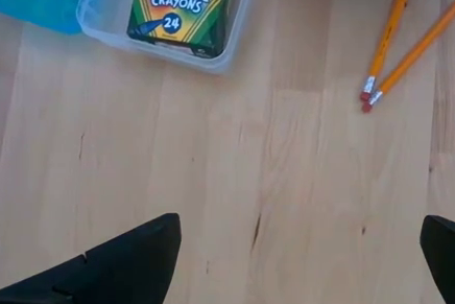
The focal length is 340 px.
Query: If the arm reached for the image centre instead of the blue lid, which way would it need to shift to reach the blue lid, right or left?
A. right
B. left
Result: B.
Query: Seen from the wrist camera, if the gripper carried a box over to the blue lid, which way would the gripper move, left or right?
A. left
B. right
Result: A.
